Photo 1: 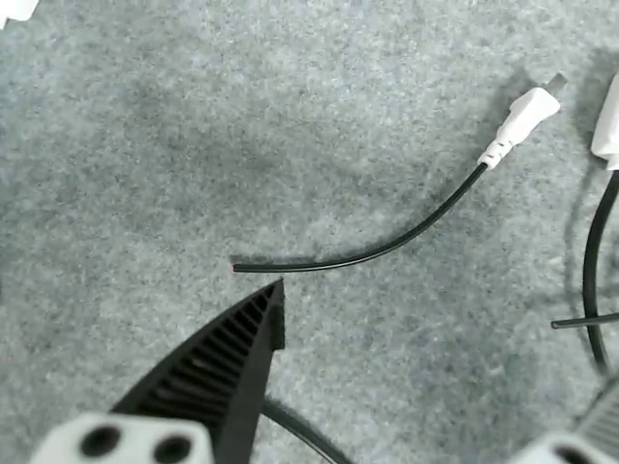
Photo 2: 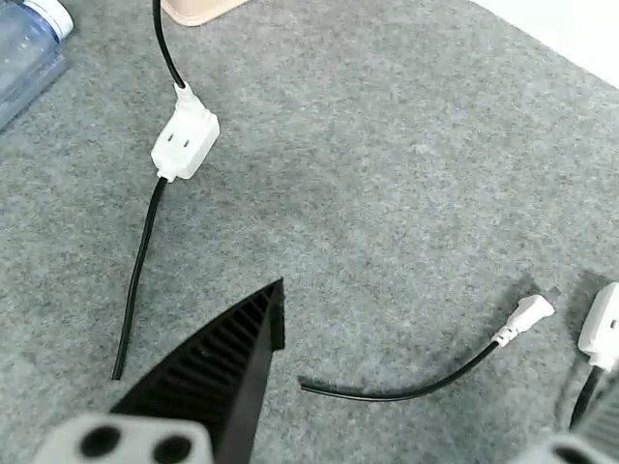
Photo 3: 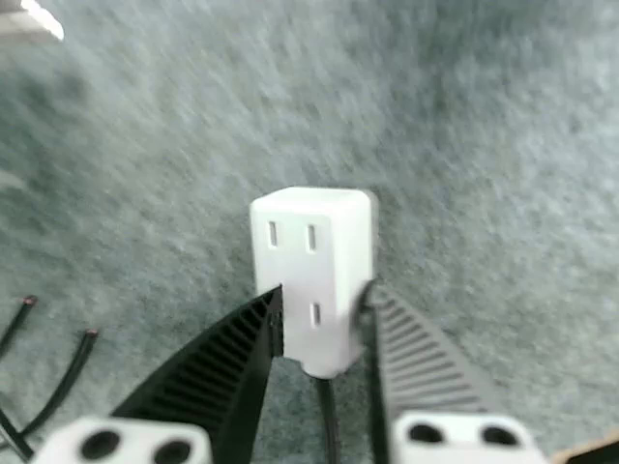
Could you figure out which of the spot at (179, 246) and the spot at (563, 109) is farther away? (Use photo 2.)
the spot at (563, 109)
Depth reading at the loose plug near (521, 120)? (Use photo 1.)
192 millimeters
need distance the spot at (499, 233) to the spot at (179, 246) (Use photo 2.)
217 millimeters
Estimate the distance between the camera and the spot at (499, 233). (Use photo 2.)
304 millimeters
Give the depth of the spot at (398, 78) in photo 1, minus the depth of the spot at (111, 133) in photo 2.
-101 millimeters
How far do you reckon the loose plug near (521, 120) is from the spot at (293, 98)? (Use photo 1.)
102 millimeters
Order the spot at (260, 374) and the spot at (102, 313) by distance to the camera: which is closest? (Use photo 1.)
the spot at (260, 374)
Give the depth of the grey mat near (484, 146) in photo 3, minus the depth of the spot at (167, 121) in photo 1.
-90 millimeters
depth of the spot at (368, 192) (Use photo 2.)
309 millimeters
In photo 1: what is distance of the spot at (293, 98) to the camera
207 millimeters
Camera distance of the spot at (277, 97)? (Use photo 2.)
338 millimeters
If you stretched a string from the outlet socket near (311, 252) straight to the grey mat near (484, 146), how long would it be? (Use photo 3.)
52 millimeters
